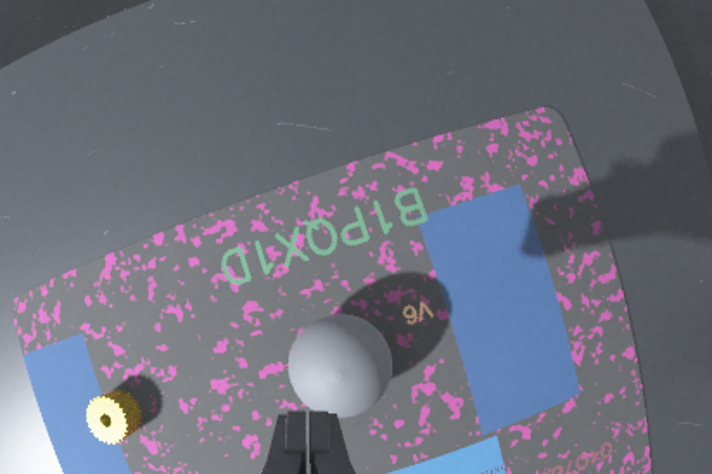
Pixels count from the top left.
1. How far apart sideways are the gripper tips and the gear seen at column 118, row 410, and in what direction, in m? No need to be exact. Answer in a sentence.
The side offset from the fingertips to the gear seen at column 118, row 410 works out to 0.11 meters to the left.
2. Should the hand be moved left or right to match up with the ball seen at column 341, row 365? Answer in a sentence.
Compared with the jaws, the ball seen at column 341, row 365 is off to the right.
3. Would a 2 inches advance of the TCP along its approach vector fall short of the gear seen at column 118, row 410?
yes
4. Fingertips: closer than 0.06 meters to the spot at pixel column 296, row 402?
no
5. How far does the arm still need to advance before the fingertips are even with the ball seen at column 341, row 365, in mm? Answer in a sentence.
Along where the gripper points, the separation between its tips and the ball seen at column 341, row 365 is 65 millimeters.
